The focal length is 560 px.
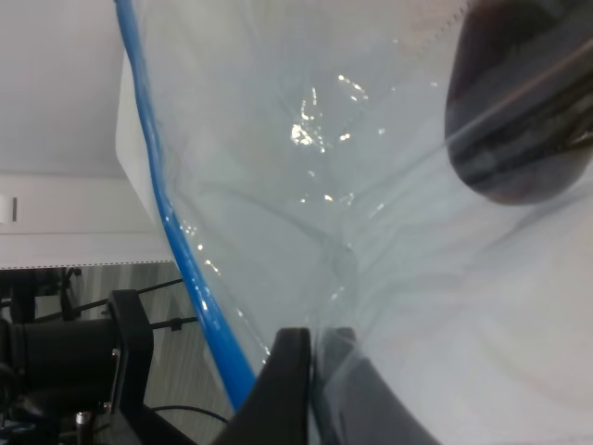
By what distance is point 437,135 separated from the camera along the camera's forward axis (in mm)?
302

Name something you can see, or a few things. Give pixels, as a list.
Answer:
- blue zipper strip (177, 232)

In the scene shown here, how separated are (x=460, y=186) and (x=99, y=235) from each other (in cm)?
147.2

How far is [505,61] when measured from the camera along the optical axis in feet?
0.828

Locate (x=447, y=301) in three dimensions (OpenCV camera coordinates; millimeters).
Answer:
(80, 40, 292)

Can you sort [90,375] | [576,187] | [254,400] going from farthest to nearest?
[90,375] → [576,187] → [254,400]

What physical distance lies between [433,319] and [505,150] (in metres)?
0.097

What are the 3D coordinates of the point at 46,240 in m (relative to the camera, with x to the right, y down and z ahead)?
(-0.681, 0.041, 1.549)

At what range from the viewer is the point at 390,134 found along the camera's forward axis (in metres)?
0.332

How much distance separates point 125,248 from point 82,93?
744 mm

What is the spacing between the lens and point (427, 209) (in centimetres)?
30.8

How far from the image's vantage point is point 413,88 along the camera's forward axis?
0.318 meters

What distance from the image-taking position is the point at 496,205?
265 mm

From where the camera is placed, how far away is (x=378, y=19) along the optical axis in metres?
0.338

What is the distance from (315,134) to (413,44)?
0.096 metres

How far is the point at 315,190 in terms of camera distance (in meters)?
0.386

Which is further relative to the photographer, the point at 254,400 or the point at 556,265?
the point at 556,265

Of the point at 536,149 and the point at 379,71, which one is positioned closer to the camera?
the point at 536,149
